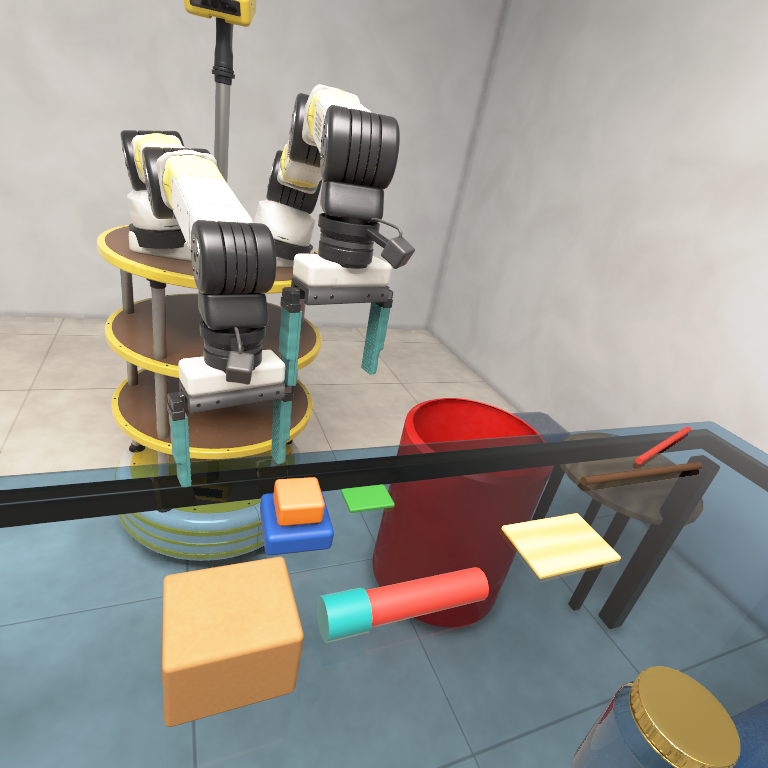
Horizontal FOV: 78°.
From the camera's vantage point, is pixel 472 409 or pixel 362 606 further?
pixel 472 409

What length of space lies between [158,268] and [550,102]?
92.07 inches

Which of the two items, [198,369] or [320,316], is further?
[320,316]

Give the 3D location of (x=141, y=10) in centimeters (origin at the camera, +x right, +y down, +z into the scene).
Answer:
(-114.3, -176.1, 222.5)

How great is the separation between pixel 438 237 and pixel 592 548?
9.606ft

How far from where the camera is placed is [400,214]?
10.406 ft

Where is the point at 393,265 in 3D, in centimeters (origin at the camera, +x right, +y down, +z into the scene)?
(1.0, -12.5, 49.7)

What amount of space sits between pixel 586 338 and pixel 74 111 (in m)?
2.73

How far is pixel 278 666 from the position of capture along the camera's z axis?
44.0 centimetres

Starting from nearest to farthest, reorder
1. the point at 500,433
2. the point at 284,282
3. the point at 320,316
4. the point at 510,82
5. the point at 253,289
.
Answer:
the point at 253,289 → the point at 284,282 → the point at 500,433 → the point at 510,82 → the point at 320,316

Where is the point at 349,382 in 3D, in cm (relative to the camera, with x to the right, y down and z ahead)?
(-19.5, -0.9, 267.3)

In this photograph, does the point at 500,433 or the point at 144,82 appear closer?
the point at 500,433

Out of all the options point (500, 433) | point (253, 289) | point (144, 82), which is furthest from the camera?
point (144, 82)

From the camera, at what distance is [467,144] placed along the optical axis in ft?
10.20

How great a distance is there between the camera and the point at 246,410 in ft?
4.65

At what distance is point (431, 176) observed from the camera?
10.247 feet

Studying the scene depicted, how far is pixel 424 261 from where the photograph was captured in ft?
11.18

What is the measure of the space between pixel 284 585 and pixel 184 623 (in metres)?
0.10

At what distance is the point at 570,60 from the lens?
2.35 metres

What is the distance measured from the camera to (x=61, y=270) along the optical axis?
8.578 feet

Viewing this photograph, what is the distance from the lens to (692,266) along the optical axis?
1.81m

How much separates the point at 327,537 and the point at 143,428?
0.84 metres

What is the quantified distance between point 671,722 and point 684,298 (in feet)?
6.07
